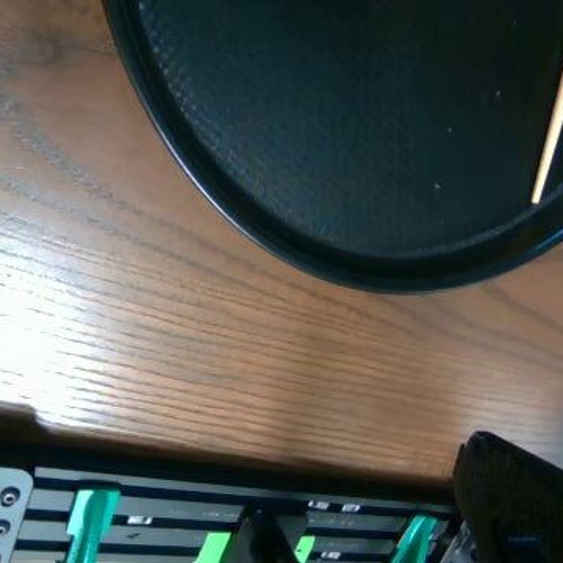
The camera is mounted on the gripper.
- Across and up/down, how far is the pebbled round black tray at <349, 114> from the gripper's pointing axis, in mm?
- right by 66mm / up by 35mm
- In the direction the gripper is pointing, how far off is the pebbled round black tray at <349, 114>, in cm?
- 19.5cm
